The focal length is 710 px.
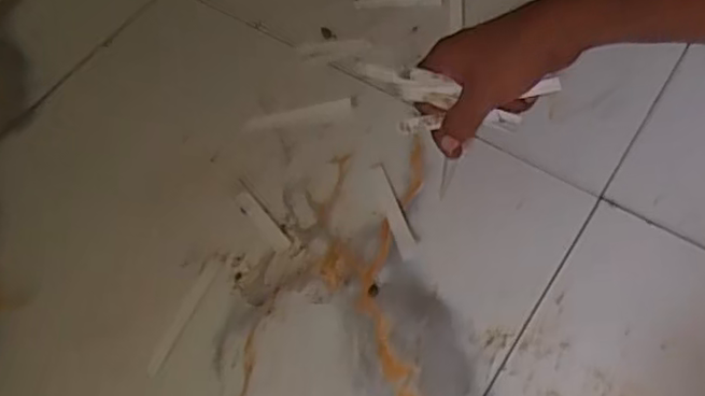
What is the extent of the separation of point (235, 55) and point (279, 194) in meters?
0.159

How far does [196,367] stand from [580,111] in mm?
383

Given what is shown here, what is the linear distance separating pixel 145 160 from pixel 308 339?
0.753ft

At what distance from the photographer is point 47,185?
0.665 metres

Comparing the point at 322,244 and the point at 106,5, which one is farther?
the point at 106,5

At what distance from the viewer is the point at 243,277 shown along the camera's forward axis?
595 mm

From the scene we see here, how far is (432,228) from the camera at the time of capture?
59.2cm

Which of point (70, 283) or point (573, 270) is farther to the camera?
point (70, 283)

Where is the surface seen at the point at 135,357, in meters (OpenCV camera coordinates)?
(-0.162, 0.120, 0.576)

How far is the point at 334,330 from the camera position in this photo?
0.561 m

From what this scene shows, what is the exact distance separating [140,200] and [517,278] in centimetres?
33.1

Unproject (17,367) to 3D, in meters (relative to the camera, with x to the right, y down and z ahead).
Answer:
(-0.250, 0.127, 0.586)

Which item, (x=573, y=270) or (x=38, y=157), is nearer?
(x=573, y=270)

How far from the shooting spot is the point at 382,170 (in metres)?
0.623

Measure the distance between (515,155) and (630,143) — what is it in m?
0.102

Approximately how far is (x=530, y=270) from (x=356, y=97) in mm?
226

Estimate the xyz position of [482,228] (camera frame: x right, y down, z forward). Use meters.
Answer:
(0.109, 0.025, 0.584)

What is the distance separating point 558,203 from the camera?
0.583 meters

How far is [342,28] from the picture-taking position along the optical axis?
702mm

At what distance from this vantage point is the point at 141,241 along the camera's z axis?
0.627 meters

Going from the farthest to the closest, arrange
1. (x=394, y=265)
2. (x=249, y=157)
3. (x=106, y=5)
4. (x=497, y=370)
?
(x=106, y=5), (x=249, y=157), (x=394, y=265), (x=497, y=370)

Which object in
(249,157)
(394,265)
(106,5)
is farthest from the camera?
(106,5)

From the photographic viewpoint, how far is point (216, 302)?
589 mm
